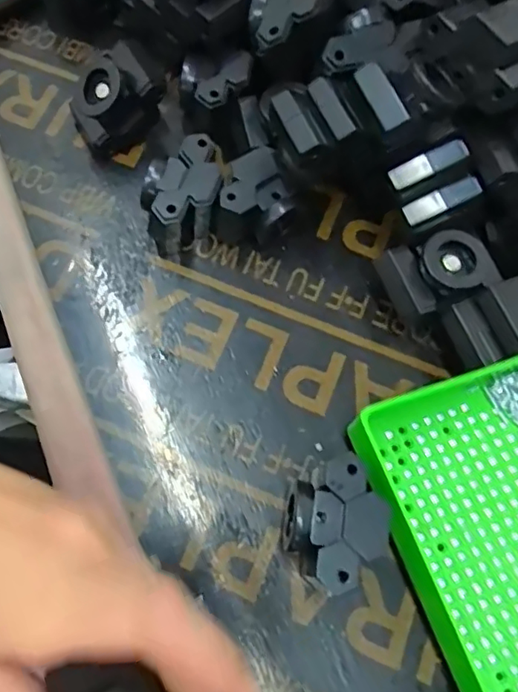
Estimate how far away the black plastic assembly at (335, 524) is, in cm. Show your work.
Opposite edges: (291, 487), (357, 584)
Physical size ≈ 5.4 cm
Size in pixels = √((357 − 291)² + (584 − 487)²) = 117 px
Focal length ≈ 580 px
Distance from the camera = focal length × physical size ÷ size in pixels = 580 × 5.4 ÷ 117 = 26.8 cm
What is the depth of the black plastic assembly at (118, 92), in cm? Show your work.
Opposite edges: (76, 127), (161, 68)
Physical size ≈ 6.1 cm
Size in pixels = √((161 − 76)² + (127 − 68)²) = 103 px
Distance from the camera = focal length × physical size ÷ size in pixels = 580 × 6.1 ÷ 103 = 34.3 cm
